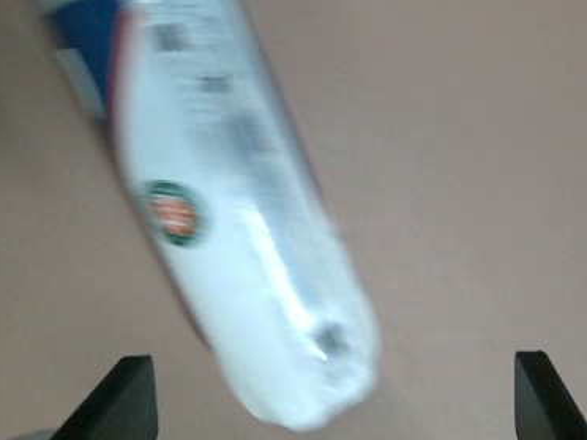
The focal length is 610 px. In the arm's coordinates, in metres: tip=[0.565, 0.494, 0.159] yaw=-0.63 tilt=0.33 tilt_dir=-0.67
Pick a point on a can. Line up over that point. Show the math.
Can: pixel (224, 183)
Spot straight below the gripper: (272, 255)
Offset right in the picture ≈ -0.017 m
Offset up in the picture ≈ 0.032 m
Picture right, in the arm's axes = (cos(yaw), sin(yaw)) = (cos(-0.63), sin(-0.63)) = (0.808, -0.589)
Picture up, in the arm's axes = (-sin(yaw), cos(yaw)) = (0.589, 0.808)
Move = offset right × picture right + offset up × picture up = -0.017 × (0.808, -0.589) + 0.032 × (0.589, 0.808) = (0.005, 0.036) m
Target = tip + move = (0.565, 0.494) + (0.005, 0.036) = (0.570, 0.530) m
Distance to move = √(0.005² + 0.036²) = 0.036 m
Already lined up (within 0.02 m)? 0.036 ≥ 0.02, so no
